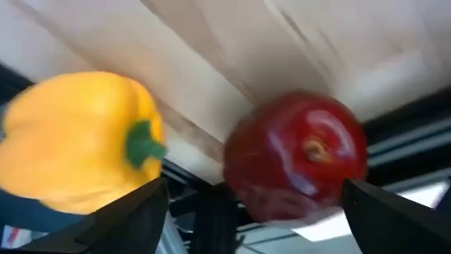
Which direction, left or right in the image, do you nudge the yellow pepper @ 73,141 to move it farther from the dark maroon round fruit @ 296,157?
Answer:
left
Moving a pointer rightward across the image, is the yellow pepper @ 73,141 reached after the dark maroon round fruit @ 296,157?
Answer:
no
